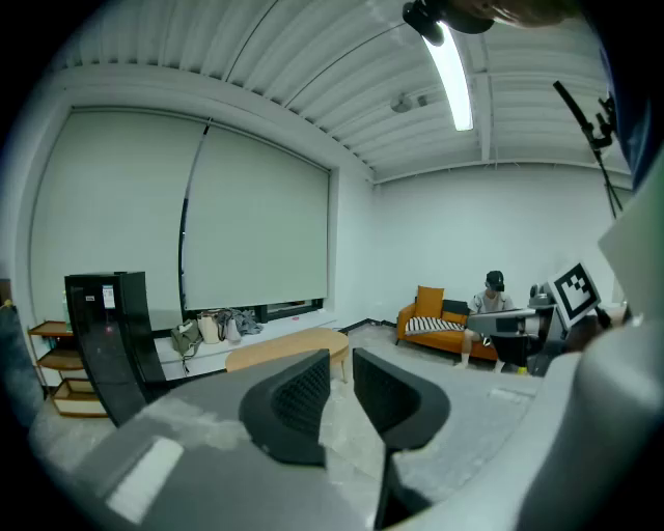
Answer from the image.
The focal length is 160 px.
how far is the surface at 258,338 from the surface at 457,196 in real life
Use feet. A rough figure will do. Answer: 10 feet
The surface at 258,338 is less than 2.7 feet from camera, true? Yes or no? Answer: No
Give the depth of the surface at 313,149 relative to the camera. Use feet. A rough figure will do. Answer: 5 feet
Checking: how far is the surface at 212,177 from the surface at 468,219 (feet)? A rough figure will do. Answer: 10 feet
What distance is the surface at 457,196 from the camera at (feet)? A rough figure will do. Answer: 6 feet
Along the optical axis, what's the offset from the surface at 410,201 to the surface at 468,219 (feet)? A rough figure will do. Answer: -2 feet
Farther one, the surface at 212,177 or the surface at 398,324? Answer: The surface at 398,324
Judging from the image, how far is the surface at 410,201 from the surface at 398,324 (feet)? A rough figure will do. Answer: 6 feet
